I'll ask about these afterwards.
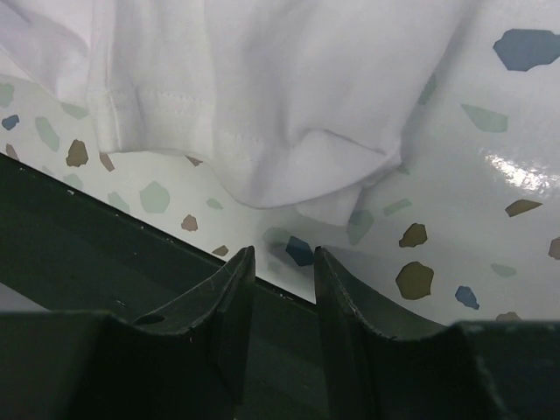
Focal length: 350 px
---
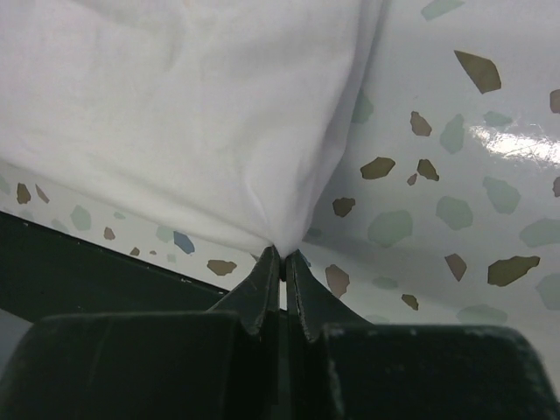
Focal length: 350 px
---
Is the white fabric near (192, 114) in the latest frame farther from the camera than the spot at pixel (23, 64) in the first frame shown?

No.

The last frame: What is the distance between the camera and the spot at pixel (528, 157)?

0.118m.

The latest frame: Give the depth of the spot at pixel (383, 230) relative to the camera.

0.150m.

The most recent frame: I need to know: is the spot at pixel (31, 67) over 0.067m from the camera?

Yes.

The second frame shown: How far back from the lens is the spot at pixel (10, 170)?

0.223m.

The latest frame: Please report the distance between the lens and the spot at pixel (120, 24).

0.134m.

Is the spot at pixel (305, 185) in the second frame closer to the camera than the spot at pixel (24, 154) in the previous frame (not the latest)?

Yes.

